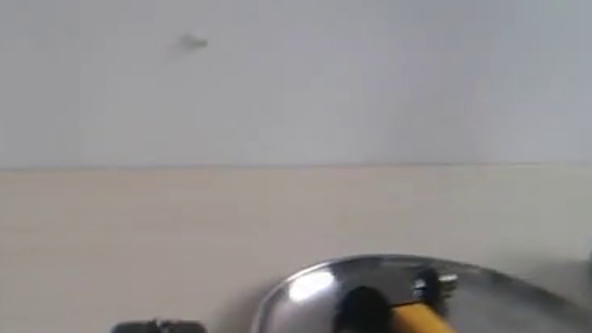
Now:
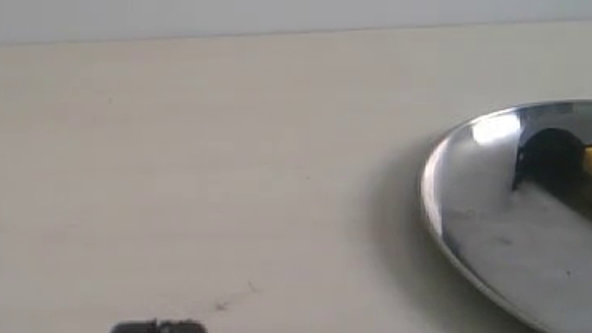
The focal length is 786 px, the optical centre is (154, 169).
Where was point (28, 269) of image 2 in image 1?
out of view
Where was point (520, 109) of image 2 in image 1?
[336, 264]
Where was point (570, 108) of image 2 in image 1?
[379, 263]
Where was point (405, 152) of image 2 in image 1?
[236, 302]
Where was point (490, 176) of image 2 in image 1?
[311, 332]
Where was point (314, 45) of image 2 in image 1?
[155, 184]
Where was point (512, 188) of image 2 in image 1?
out of view
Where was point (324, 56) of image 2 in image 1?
[163, 196]
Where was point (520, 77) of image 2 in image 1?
[339, 224]
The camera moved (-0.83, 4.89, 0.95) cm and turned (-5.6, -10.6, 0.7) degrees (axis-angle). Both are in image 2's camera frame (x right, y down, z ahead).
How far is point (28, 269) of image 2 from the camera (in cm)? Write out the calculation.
In image 1: out of view, so can't triangulate
Depth ≈ 43.1 cm
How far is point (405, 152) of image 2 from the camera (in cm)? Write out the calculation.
In image 1: (236, 302)
Lens distortion: small
With the camera's turn undone = (236, 302) rotated by (5.6, 10.6, -0.7) degrees = (387, 225)
Shift in y = 225 - 152 = 73 px
Pixels from centre = 225 - 169 = 56 px
Depth = (focal length * move down - pixels from centre * move ahead) / shift = (786 * 4.89 - 56 * 0.95) / 73 = (3843.54 - 53.2) / 73 = 3790.34 / 73 = 51.9 cm
